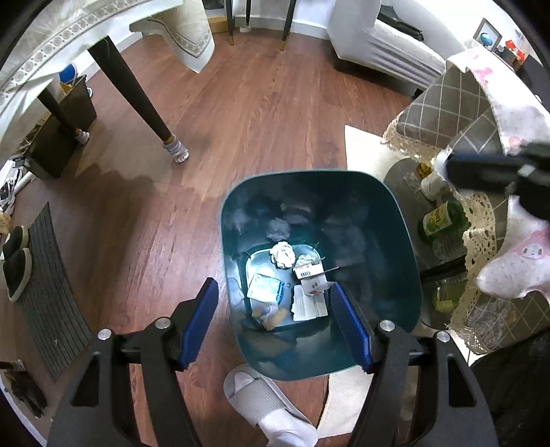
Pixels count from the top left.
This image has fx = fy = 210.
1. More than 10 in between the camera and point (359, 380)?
Yes.
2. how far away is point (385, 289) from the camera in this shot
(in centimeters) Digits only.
27.7
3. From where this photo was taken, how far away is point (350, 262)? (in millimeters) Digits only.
384
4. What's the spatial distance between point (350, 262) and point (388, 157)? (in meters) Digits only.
0.496
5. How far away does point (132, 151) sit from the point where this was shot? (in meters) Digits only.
0.555
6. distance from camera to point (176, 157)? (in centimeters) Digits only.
53.6
